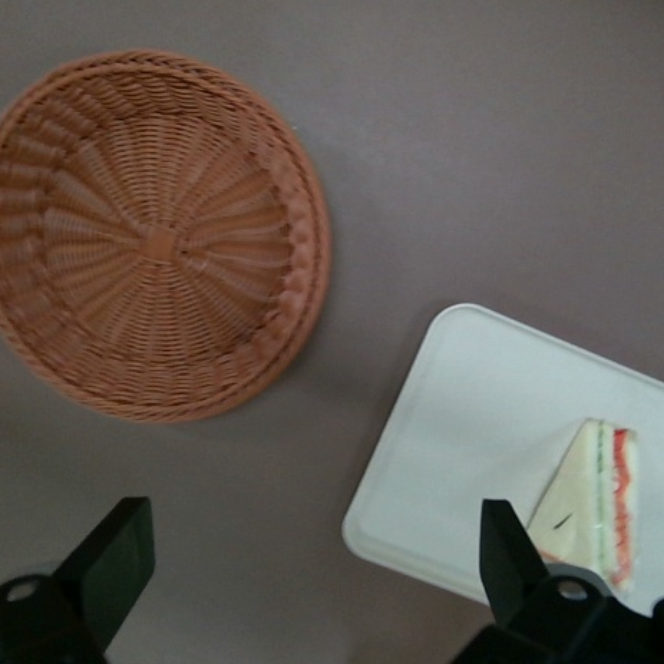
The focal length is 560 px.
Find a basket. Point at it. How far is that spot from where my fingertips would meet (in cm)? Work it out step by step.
Where the fingertips would meet: at (321, 505), depth ~ 16.3 cm
Basket: at (149, 227), depth ~ 47.6 cm
Ahead = object depth - fingertip depth = 47.6 - 16.3 = 31.3 cm
Right of the fingertips ~ -17.0 cm
Down from the fingertips ~ -13.8 cm
Distance = sqrt(ahead**2 + right**2 + down**2) = sqrt(31.3**2 + (-17.0)**2 + (-13.8)**2) = 38.2 cm
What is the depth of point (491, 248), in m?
0.493
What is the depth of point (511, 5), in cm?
45.9
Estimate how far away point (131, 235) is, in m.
0.478
